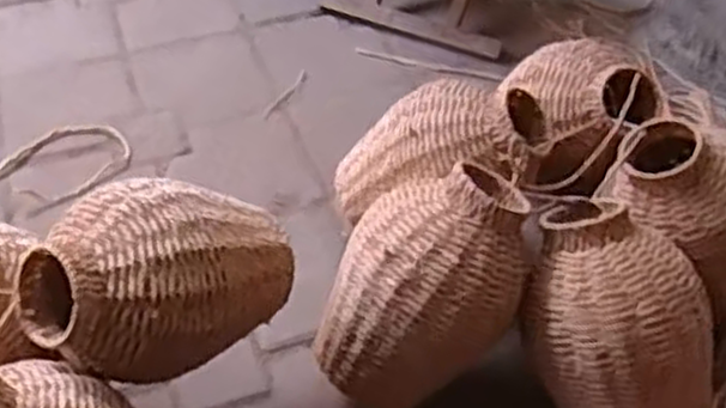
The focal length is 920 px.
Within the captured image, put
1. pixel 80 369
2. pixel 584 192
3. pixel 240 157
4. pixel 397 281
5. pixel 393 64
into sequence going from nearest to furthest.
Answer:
pixel 80 369 < pixel 397 281 < pixel 584 192 < pixel 240 157 < pixel 393 64

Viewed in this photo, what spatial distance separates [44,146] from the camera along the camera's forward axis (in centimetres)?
128.5

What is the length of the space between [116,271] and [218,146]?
0.588m

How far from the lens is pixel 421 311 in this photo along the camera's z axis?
0.876 meters

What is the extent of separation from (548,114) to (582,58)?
85mm

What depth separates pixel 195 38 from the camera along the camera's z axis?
150.1 cm

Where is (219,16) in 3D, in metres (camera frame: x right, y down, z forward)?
(-0.246, -0.323, 1.544)

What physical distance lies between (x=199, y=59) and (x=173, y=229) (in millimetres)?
748

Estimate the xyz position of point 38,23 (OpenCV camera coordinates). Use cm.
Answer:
(-54.9, -30.6, 150.9)

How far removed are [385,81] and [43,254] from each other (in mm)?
744

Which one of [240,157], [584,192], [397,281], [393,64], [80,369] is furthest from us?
[393,64]

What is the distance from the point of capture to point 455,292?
2.864 ft

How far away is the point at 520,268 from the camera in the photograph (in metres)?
0.902

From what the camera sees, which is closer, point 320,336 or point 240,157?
point 320,336

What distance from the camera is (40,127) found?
1337mm

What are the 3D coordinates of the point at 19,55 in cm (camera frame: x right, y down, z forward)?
(-55.6, -23.9, 144.3)

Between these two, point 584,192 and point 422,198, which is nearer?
point 422,198

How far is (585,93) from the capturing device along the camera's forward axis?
3.520 feet

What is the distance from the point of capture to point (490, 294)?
88.2 cm

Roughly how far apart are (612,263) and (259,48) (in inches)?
31.20

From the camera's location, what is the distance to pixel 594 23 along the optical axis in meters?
1.559

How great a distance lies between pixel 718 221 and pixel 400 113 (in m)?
0.355

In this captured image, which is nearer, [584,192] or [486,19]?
[584,192]
